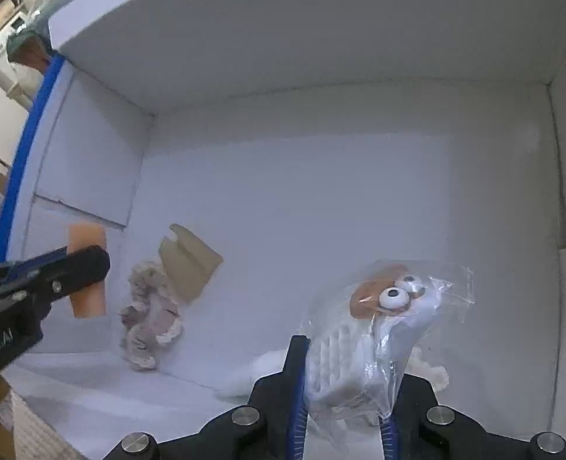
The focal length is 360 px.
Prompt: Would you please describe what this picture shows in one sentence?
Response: A black gripper is at a clear plastic package with a brown, googly-eyed item in it, inside a white container where a tan piece of material and a frilly, pinkish-beige item also lie.

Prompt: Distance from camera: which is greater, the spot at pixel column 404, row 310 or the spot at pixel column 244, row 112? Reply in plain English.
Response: The spot at pixel column 244, row 112, it's more distant.

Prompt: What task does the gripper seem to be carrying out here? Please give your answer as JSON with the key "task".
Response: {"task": "picking up or placing an item in clear plastic wrapping in a white container"}

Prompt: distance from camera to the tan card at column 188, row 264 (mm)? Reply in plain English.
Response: The tan card at column 188, row 264 sits about 234mm away.

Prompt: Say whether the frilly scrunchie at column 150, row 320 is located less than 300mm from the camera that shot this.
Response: yes

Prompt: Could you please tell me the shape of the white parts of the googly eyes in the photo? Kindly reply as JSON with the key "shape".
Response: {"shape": "round"}

